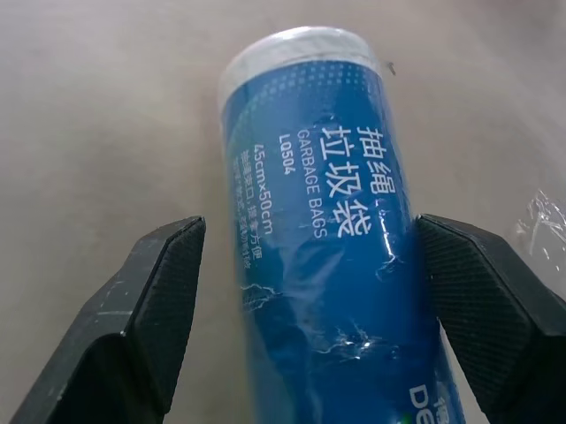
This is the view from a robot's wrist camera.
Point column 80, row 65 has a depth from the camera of 4.6 inches.
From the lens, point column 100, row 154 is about 4.4 inches away.
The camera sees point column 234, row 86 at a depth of 4.1 inches.
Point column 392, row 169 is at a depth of 3.8 inches.
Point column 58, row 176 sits 4.1 inches from the camera.
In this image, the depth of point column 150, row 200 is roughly 4.4 inches.
